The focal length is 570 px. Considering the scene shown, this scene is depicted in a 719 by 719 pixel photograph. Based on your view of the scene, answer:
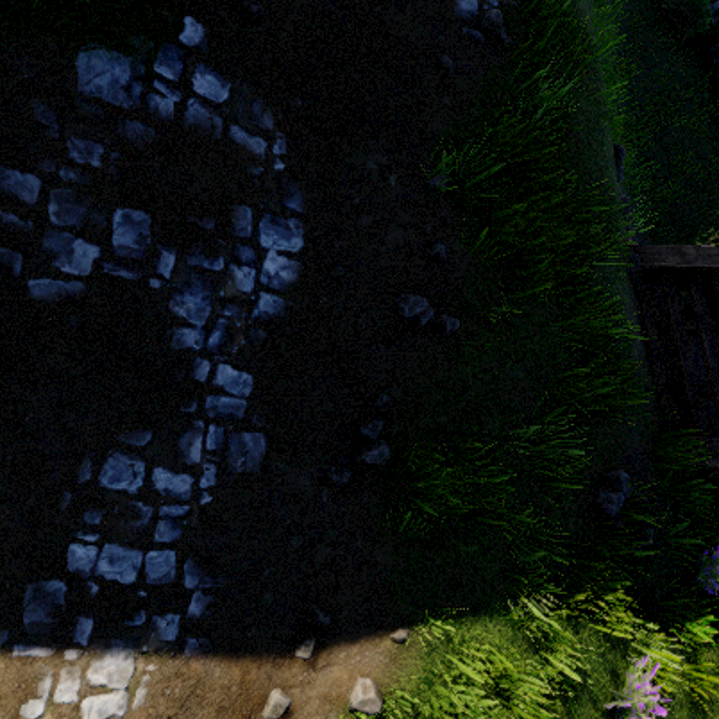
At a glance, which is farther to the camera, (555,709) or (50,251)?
(555,709)

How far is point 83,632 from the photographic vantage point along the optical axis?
3.91m

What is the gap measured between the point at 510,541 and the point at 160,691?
3.48 meters

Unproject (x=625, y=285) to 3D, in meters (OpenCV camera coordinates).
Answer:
(3.37, -0.91, 8.02)

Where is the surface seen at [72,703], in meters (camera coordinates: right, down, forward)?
(-2.10, 2.52, 3.75)

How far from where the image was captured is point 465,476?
5.23 m

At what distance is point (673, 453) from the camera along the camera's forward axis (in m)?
7.25

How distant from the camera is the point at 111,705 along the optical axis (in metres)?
3.88

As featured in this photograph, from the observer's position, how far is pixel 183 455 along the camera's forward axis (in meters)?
4.47

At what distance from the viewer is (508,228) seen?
5802mm

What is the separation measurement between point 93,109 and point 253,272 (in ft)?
5.61

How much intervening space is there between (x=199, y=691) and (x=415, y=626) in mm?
2005

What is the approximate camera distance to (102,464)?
415cm

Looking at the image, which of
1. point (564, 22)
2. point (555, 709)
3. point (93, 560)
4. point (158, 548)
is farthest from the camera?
point (564, 22)

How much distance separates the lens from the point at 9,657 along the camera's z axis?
3.63 metres

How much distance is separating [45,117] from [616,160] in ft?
23.8

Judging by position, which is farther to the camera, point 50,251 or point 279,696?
point 279,696

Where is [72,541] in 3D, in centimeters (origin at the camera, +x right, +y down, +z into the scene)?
(-218, 137, 399)

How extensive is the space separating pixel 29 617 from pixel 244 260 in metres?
3.24

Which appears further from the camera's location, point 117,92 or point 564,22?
point 564,22

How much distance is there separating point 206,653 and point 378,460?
7.15 feet

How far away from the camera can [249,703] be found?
4.48 m

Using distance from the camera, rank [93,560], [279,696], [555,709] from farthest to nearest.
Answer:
[555,709] > [279,696] > [93,560]
